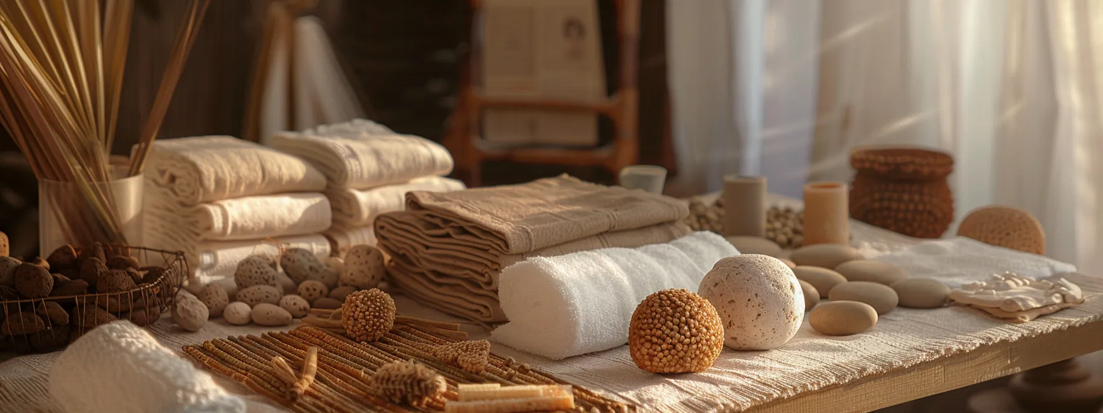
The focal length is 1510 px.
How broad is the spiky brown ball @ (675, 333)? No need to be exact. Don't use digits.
eight centimetres
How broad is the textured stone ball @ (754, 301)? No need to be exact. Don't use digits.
nine centimetres
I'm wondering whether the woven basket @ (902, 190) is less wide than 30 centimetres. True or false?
true
